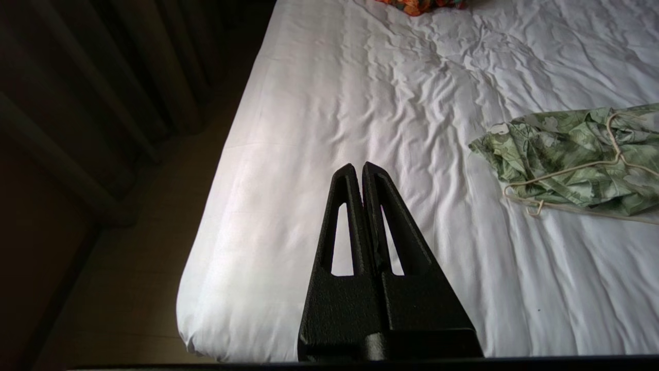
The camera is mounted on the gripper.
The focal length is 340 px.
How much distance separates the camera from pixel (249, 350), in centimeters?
I'd say 48.2 centimeters.

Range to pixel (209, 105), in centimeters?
Roughly 162.1 centimeters from the viewpoint.

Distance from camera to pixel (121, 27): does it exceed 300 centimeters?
No.

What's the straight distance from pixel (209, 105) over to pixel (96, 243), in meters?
My estimate is 0.786 meters.

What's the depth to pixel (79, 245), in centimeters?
The depth is 114.5 centimeters.

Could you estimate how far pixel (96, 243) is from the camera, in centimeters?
Somewhere near 121.9 centimeters.

